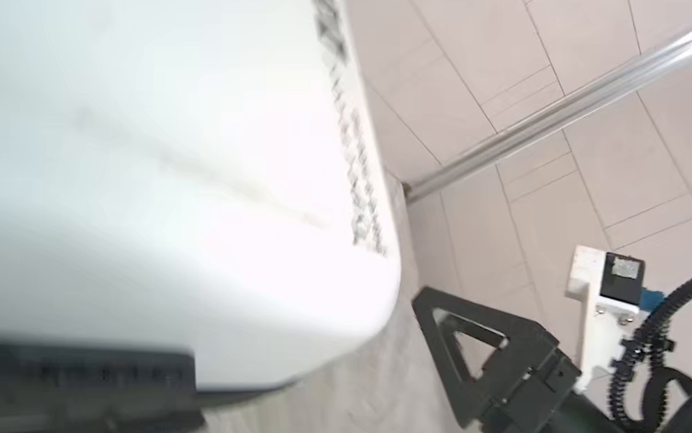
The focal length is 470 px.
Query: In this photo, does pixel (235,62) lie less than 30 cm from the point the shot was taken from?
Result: Yes
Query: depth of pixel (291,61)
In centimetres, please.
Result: 19.2 cm
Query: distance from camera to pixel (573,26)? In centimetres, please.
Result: 69.9 cm
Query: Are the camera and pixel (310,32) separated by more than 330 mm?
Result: No
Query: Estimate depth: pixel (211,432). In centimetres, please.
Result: 36.6 cm
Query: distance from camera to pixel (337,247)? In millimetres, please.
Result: 171 mm
